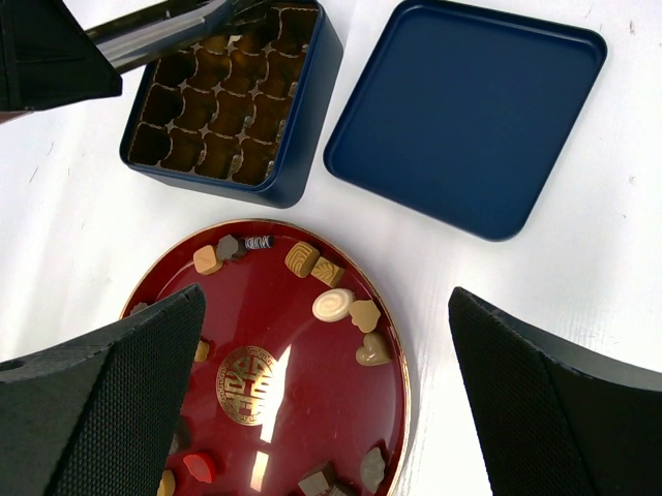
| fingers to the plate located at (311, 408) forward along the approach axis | 0.033 metres |
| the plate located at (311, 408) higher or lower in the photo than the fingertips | lower |
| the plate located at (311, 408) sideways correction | left by 0.015 metres |
